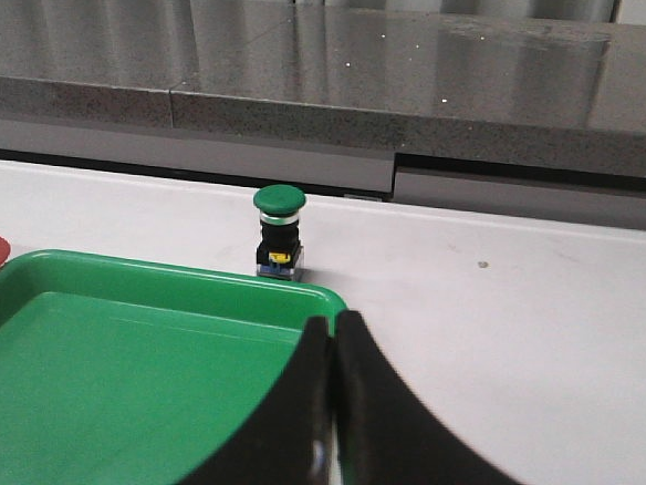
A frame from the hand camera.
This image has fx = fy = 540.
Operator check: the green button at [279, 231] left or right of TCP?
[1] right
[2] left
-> [2] left
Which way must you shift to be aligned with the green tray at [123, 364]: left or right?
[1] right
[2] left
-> [2] left
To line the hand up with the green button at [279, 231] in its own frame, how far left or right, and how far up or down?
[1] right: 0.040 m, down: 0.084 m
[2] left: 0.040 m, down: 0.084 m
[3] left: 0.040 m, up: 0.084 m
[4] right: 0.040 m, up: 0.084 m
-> [2] left: 0.040 m, down: 0.084 m
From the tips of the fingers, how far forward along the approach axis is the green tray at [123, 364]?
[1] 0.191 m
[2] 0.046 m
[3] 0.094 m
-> [1] 0.191 m
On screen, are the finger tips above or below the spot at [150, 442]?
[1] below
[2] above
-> [2] above
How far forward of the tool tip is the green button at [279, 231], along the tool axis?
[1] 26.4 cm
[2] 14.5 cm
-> [1] 26.4 cm
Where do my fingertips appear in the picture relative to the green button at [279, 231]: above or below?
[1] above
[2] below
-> [2] below
